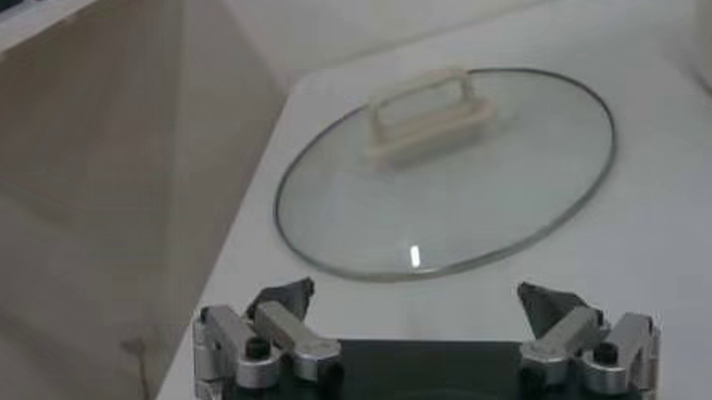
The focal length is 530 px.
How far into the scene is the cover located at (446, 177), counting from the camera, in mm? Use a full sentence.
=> The camera sees the cover located at (446, 177) at a depth of 407 mm.
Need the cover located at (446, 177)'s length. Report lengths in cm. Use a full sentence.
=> The maximum extent of the cover located at (446, 177) is roughly 27.4 cm.
